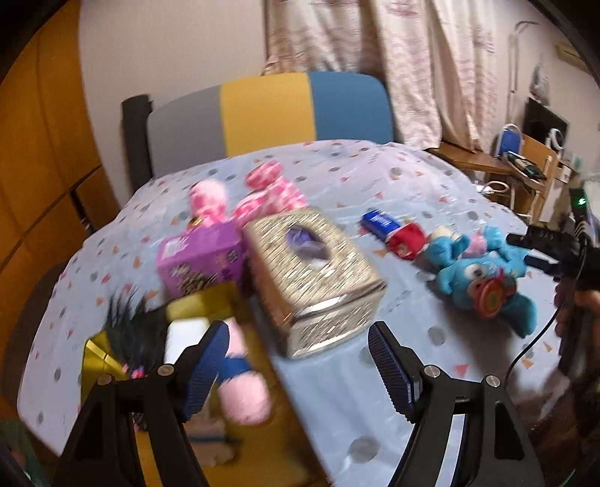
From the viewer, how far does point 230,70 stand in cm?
81.5

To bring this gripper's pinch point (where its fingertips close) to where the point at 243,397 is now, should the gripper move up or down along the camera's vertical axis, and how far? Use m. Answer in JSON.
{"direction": "down", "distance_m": 0.099}

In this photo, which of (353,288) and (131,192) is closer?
(353,288)

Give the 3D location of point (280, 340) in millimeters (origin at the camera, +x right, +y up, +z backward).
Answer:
(-19, -89, -247)

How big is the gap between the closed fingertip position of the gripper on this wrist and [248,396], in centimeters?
12.6

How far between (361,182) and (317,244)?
40.1cm

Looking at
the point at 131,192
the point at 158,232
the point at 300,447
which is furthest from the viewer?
the point at 131,192

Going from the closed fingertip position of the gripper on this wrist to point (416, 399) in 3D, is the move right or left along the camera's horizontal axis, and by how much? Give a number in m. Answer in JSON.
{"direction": "right", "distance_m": 0.041}

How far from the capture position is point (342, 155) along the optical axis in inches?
27.33

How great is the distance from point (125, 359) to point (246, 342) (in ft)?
0.53

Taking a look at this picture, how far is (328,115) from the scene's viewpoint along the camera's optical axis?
2.698 ft

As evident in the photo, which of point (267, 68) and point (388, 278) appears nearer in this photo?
point (388, 278)

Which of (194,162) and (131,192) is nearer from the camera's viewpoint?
(194,162)

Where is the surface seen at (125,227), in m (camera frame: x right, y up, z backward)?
(-0.498, 0.098, -0.526)

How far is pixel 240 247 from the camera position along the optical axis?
28.1 centimetres

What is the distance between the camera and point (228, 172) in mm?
672

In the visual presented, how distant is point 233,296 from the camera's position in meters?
0.31

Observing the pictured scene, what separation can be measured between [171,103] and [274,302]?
3.500 feet

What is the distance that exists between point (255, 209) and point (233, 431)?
0.30 metres

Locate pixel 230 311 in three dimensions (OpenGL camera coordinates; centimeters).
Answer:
(-9.6, -7.2, -31.6)

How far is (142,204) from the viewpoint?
2.049 ft

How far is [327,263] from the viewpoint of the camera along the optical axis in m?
0.23

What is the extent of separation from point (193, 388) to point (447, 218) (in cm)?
58.2

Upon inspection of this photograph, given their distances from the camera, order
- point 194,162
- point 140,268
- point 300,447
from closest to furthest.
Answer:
point 300,447
point 140,268
point 194,162

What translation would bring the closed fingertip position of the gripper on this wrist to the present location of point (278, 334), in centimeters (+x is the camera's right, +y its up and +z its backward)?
(-2.1, -4.4, -11.1)

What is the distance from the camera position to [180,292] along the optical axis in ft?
0.94
